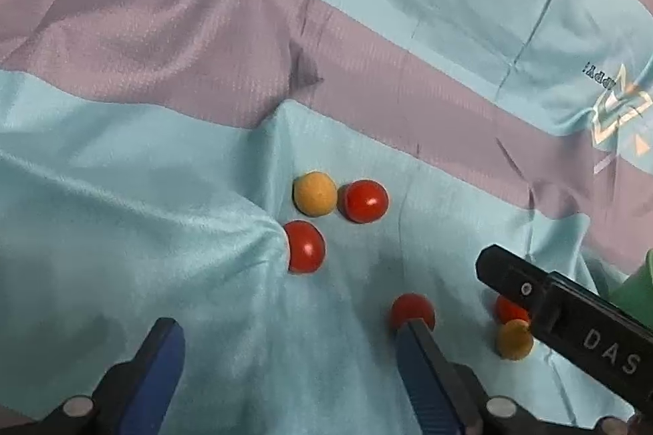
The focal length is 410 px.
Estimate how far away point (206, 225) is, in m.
0.181
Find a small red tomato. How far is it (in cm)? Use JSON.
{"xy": [304, 239], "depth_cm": 21.2}
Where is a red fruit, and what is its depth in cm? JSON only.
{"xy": [412, 305], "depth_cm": 21.4}
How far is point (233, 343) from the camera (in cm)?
17.0
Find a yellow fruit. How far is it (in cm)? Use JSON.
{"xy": [312, 191], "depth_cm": 24.2}
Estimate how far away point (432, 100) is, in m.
0.379
